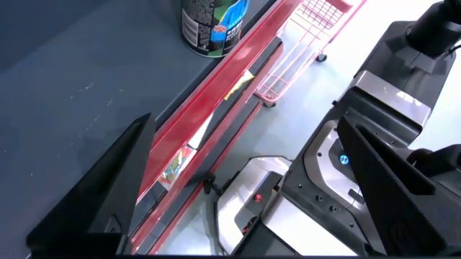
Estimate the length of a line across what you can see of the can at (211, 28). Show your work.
Physical size: about 6.1 cm
Edge pixels: (181, 28), (241, 28)
Size in the image = 241 - 181 = 60 px
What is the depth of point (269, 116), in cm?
133.8
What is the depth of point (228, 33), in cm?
23.2
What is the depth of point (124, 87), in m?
0.23
